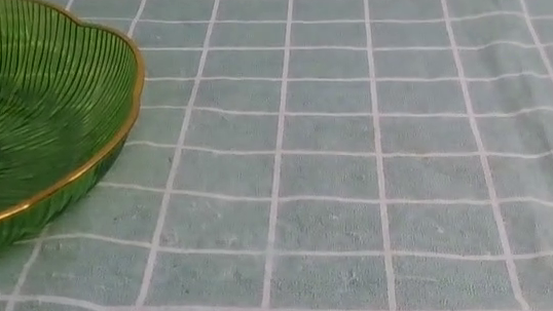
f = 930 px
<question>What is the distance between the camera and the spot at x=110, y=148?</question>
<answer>The spot at x=110, y=148 lies at roughly 37.4 centimeters from the camera.</answer>
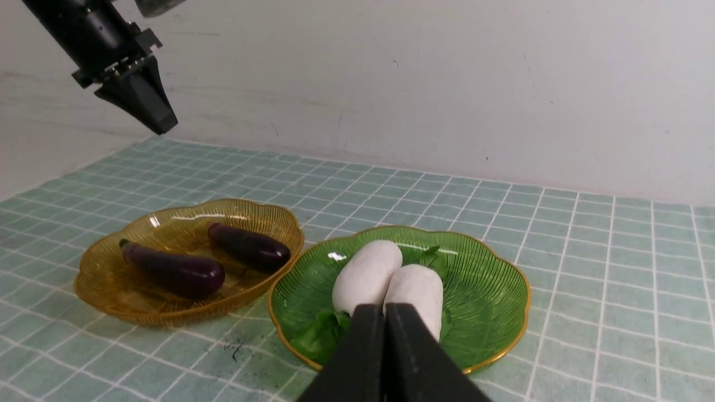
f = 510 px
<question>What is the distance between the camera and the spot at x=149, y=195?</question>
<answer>The spot at x=149, y=195 lies at roughly 83.2 centimeters from the camera.</answer>
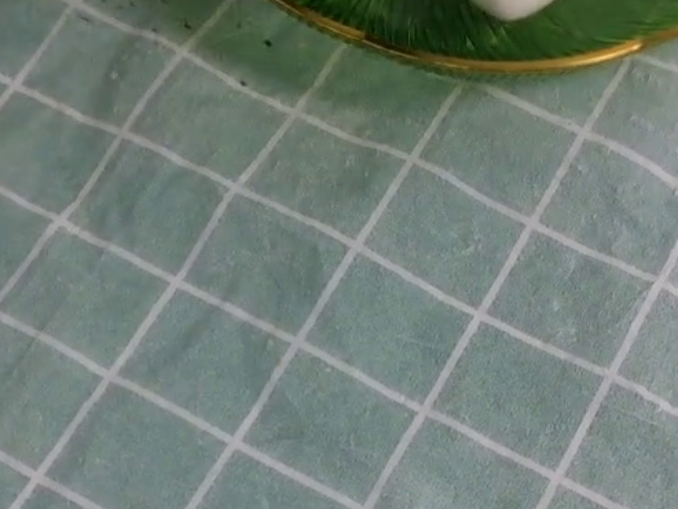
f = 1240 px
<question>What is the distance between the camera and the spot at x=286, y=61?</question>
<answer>The spot at x=286, y=61 lies at roughly 46.9 centimeters from the camera.</answer>
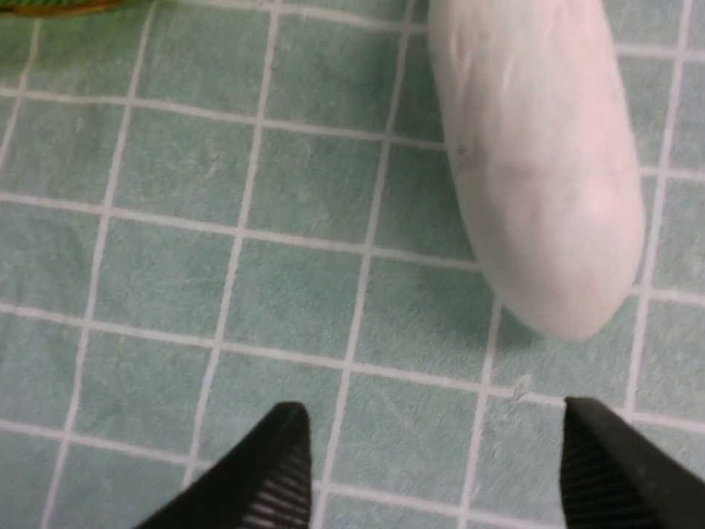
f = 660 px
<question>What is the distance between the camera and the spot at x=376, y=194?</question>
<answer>The spot at x=376, y=194 lies at roughly 23.6 centimeters from the camera.</answer>
